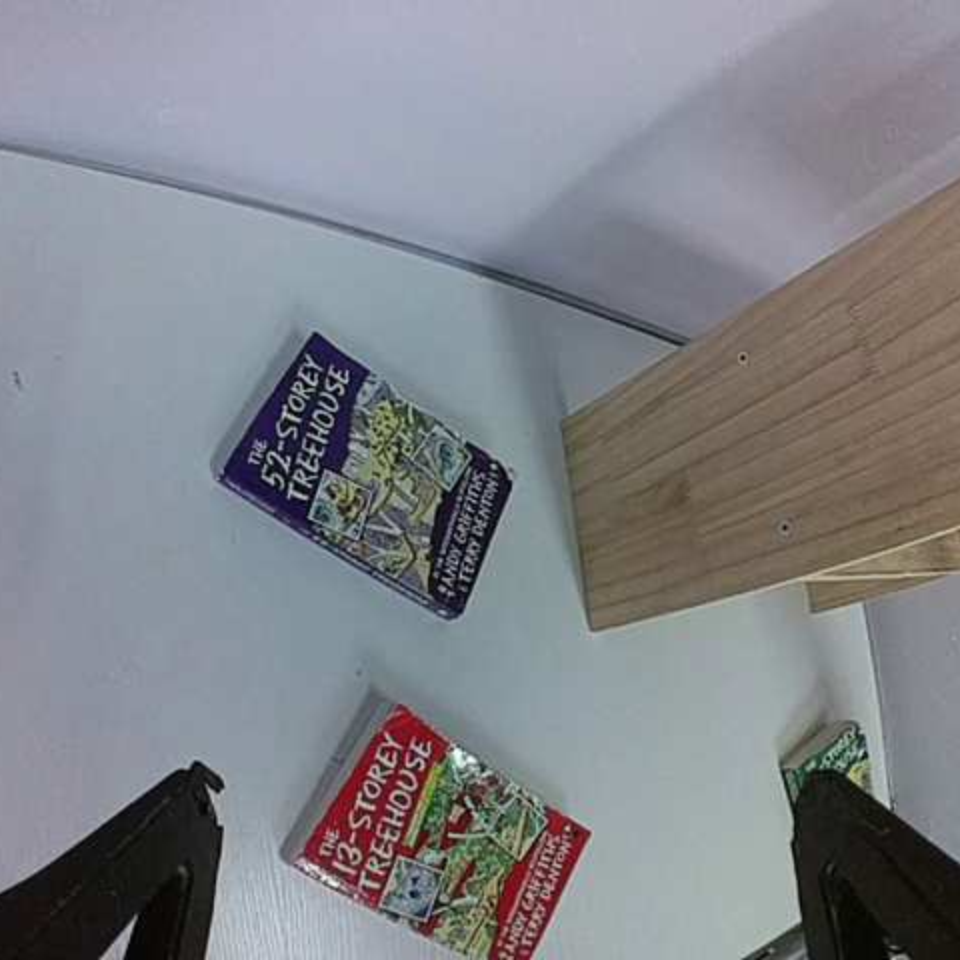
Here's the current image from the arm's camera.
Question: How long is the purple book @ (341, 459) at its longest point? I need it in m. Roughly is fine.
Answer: 0.20

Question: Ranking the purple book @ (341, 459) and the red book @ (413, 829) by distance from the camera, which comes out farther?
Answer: purple book

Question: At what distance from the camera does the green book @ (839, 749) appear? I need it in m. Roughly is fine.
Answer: 0.69

